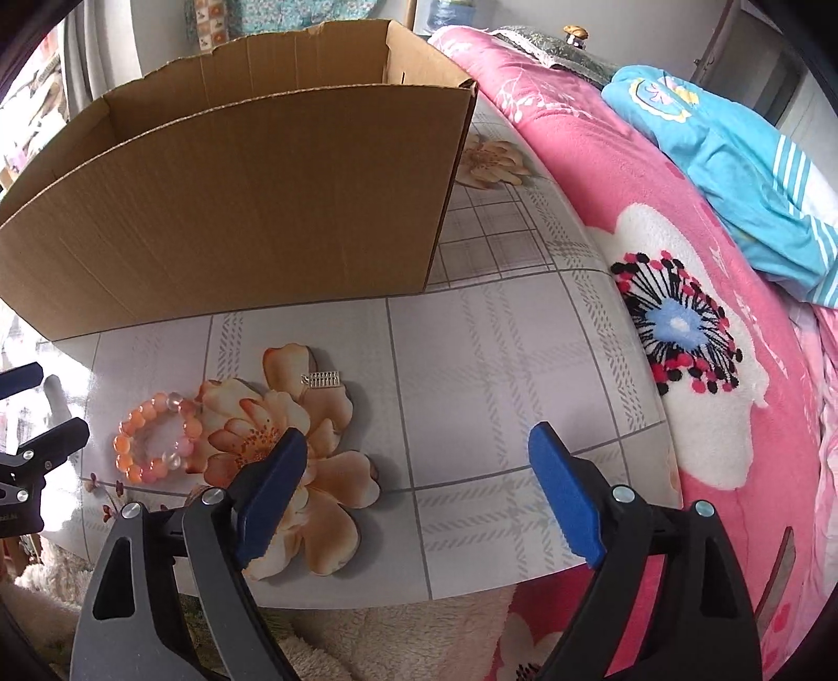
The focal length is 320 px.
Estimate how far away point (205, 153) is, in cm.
6.8
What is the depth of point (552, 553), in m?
0.109
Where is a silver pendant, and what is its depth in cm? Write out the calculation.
Pixel: (322, 380)
Edge pixels: (300, 381), (340, 378)
Size in pixels = √((340 − 300)² + (381 − 378)²) = 40 px
Real size ≈ 1.9 cm
Depth = focal length × real size / size in pixels = 320 × 1.9 / 40 = 15.2 cm
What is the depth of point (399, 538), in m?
0.117
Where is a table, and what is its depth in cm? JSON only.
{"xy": [503, 336], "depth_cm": 15.5}
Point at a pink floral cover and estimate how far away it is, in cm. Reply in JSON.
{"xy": [629, 173], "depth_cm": 22.1}
